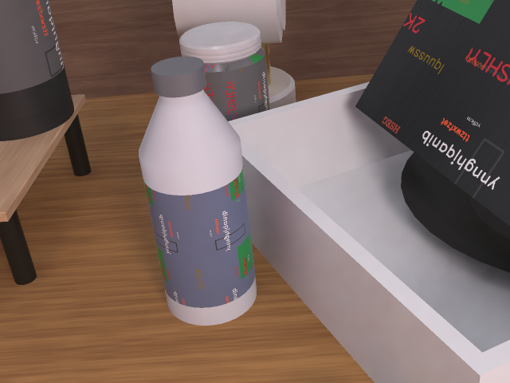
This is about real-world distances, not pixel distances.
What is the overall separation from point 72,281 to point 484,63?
0.325 m

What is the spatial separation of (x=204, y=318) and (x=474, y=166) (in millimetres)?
199

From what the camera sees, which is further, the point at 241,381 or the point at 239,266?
the point at 239,266

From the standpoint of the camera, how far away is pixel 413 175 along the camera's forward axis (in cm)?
54.7

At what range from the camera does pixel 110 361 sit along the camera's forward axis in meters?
0.425

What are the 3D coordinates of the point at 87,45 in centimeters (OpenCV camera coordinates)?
(-25.0, -21.8, 102.2)

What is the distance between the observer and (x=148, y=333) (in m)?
0.444

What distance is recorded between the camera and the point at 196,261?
420mm

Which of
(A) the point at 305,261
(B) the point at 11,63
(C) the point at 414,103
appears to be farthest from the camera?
(B) the point at 11,63

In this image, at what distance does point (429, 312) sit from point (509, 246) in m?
0.171

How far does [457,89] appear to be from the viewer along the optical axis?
46.4 cm

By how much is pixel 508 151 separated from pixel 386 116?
0.358 feet

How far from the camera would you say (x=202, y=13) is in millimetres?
629

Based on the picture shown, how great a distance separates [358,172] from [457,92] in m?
0.147

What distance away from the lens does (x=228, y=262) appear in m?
0.426

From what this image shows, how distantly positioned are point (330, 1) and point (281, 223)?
621mm

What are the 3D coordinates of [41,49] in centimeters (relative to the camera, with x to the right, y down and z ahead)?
(-16.7, -11.1, 53.7)

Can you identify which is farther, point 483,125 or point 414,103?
point 414,103

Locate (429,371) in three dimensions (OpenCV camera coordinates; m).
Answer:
(0.084, 0.086, 0.330)

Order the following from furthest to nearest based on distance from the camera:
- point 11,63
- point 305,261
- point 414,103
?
point 11,63 > point 414,103 > point 305,261

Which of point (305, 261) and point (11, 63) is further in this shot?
point (11, 63)

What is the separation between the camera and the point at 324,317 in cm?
43.1

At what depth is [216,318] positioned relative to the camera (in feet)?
1.456
